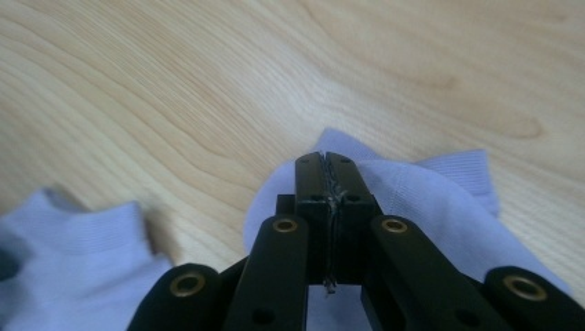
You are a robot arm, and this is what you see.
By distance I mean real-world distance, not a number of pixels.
(1) distance from pixel <298, 35> to pixel <120, 146>?
Solution: 109 mm.
(2) Tell me the distance from the viewpoint to pixel <480, 95>.
Solution: 140 mm.
(3) How far from the camera would you say pixel <26, 40> is?
Solution: 178 mm.
(4) Say how much deeper pixel <298, 35> sits than pixel <192, 231>.
Solution: 27 mm.
(5) So how far is pixel <454, 123> from pixel <432, 139>?
Solution: 13 mm.
(6) depth from camera for pixel <454, 123>
Solution: 137 mm.
(7) pixel <432, 139> further than 65 mm from cam
Return a boolean.
Solution: True
(8) Guess how far pixel <120, 146> is from the lens.
Solution: 150 mm.
